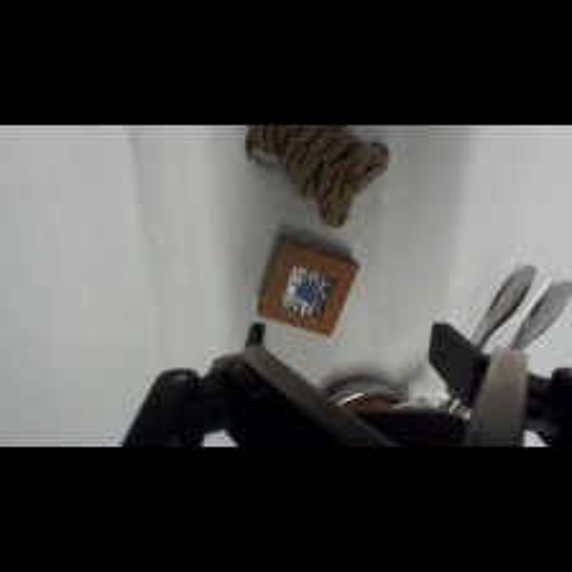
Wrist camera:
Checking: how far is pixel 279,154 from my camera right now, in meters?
~0.302 meters.
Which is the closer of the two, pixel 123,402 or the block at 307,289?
The block at 307,289.
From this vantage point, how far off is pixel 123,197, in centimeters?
~34.3 centimeters.
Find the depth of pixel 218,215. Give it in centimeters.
~35.0 centimeters.
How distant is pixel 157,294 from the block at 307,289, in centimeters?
~18.4 centimeters.
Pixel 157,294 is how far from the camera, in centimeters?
~37.5 centimeters.
